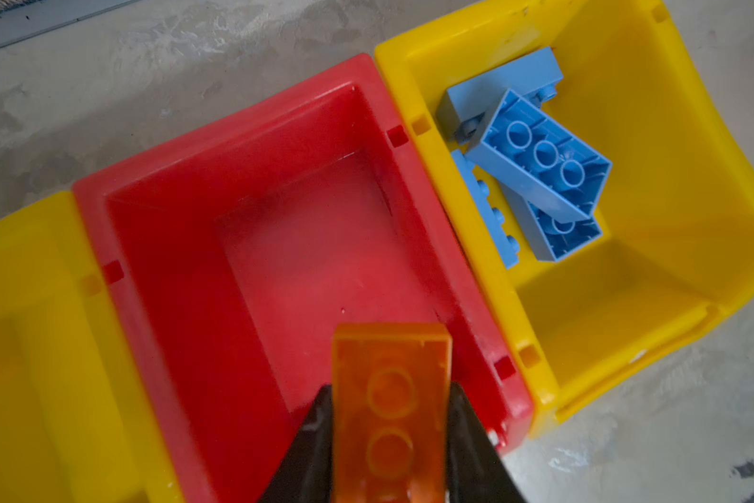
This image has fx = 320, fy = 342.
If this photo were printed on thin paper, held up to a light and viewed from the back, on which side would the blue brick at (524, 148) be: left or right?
left
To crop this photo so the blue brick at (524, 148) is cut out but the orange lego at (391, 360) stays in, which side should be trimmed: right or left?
right
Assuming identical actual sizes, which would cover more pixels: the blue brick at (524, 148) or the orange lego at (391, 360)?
the orange lego
